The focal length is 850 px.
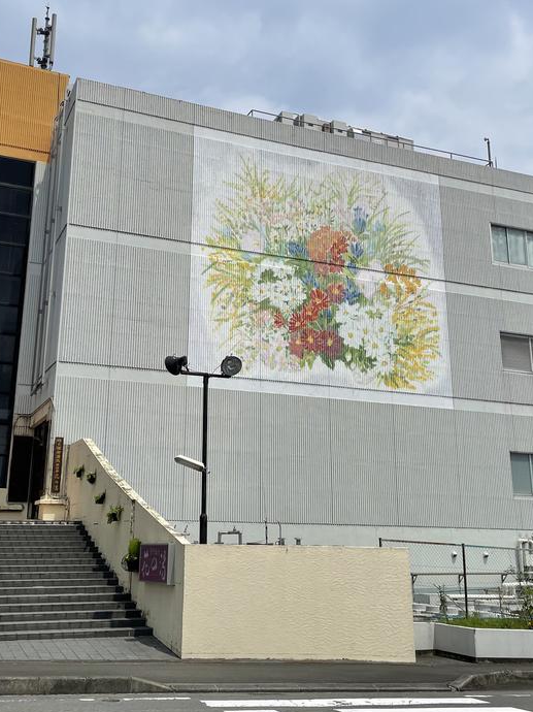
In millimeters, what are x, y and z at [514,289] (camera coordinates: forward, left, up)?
(34870, -10108, 2737)

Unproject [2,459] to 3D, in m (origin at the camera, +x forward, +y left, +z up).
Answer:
(29.73, 9.28, -3.63)

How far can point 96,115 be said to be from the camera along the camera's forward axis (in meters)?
28.7

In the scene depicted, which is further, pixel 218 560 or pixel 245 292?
pixel 245 292

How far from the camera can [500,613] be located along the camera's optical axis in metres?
20.7

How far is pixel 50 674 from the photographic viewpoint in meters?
12.2

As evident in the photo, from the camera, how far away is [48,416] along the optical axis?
26.9 m

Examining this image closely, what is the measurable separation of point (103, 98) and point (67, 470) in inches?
505

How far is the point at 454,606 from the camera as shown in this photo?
22573mm

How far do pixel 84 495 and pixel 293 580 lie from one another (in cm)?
876

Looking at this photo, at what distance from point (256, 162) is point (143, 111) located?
177 inches

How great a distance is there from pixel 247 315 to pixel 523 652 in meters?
15.2

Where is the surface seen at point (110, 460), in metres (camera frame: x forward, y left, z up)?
(26.47, 4.85, -3.24)

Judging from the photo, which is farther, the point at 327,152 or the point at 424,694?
the point at 327,152

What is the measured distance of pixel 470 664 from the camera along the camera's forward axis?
55.6ft

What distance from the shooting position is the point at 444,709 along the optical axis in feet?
37.8

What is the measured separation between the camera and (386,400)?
102 feet

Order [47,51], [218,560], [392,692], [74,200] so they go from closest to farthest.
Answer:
[392,692] < [218,560] < [74,200] < [47,51]

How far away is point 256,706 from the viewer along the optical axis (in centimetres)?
1094

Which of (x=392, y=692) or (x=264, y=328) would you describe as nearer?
(x=392, y=692)

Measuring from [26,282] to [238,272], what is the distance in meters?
8.15

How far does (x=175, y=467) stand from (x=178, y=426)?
4.38 ft

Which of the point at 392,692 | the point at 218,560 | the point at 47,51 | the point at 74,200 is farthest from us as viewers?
the point at 47,51
